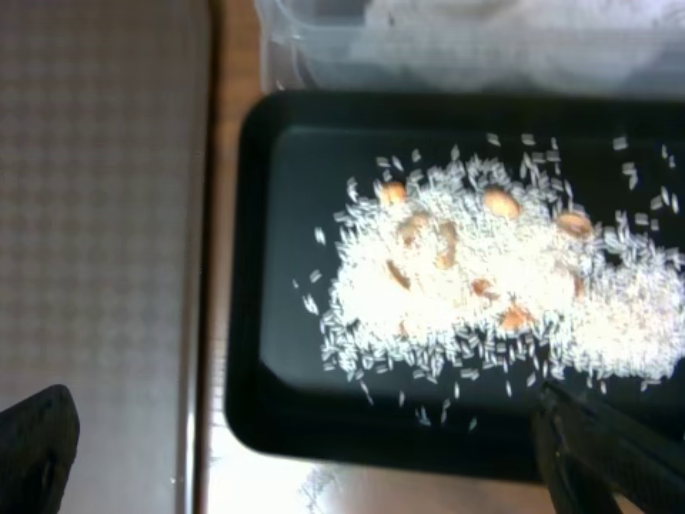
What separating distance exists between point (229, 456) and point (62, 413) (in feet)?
0.694

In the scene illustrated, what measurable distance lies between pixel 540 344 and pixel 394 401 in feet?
0.285

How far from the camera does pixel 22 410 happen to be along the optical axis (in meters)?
0.075

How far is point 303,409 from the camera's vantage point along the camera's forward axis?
273 millimetres

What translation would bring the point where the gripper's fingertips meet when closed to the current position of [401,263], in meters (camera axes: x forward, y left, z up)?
(0.170, -0.042, 0.031)

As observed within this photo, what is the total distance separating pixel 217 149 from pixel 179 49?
0.062m

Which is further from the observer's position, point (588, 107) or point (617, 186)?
point (617, 186)

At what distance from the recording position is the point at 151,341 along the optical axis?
272mm

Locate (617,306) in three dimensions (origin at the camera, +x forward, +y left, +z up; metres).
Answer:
(0.266, -0.148, -0.027)

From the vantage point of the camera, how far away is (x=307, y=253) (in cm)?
26.9

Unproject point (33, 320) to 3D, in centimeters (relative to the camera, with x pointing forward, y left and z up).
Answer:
(27.2, 19.4, -4.0)

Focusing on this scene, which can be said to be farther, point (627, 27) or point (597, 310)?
point (597, 310)

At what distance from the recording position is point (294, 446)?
250 millimetres

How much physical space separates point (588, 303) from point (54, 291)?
31.2 centimetres

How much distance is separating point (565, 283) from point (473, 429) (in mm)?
96

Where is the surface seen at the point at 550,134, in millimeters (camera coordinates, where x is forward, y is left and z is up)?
(261, -111, 66)

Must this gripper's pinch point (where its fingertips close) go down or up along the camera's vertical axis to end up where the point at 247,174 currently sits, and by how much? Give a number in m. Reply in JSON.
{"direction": "up", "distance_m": 0.079}

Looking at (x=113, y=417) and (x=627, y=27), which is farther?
(x=113, y=417)

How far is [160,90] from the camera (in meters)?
0.264

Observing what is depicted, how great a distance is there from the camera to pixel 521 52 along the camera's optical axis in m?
0.238

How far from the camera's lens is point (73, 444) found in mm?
92

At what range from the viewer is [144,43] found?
10.31 inches

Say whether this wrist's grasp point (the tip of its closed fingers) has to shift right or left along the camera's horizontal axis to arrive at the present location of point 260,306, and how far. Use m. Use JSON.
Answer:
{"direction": "left", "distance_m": 0.039}

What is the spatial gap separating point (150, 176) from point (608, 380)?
28.6cm

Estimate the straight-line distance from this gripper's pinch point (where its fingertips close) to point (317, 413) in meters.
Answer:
0.187
